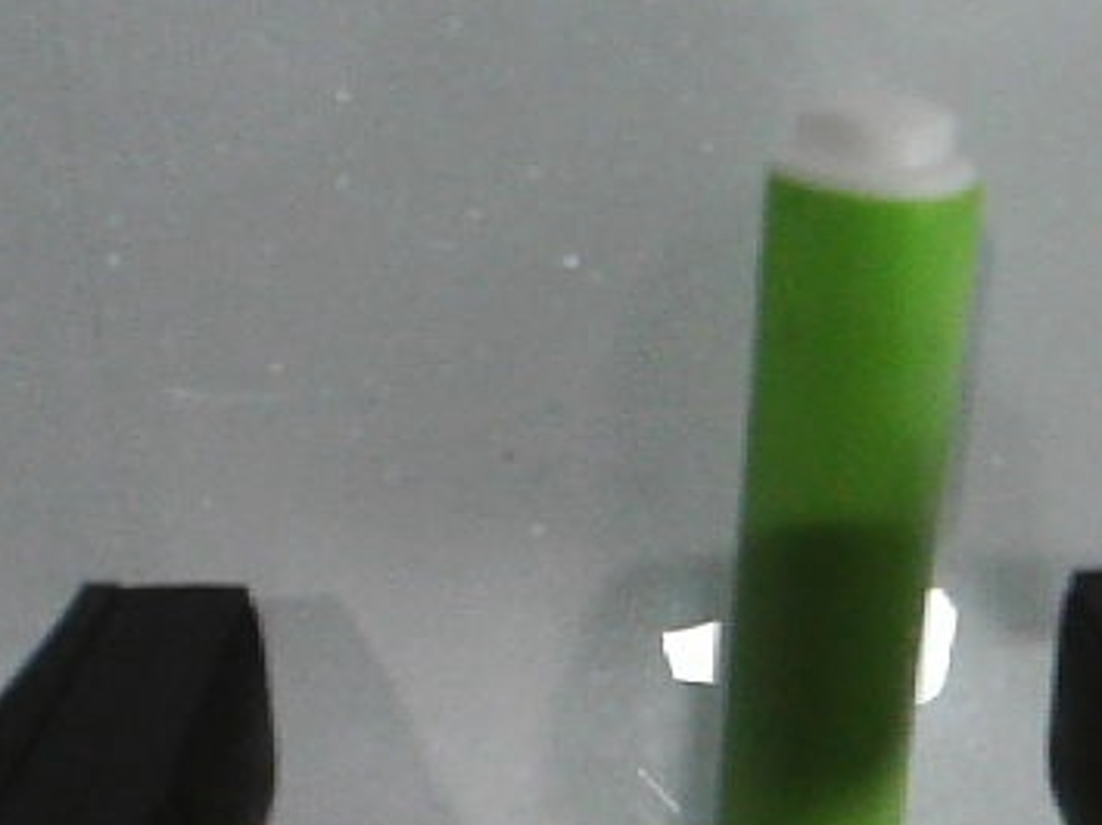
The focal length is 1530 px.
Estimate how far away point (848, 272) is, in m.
0.108
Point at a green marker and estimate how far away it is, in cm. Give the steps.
Pixel: (876, 203)
Endpoints: (738, 572), (927, 591)
Span in the image = sqrt((927 - 738)**2 + (591 - 572)**2) = 190 px
True span ~ 1.4 cm
Distance from the camera = focal length * true span / span in the image = 1530 * 1.4 / 190 = 11.3 cm
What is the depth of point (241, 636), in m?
0.106
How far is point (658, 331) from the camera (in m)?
0.124
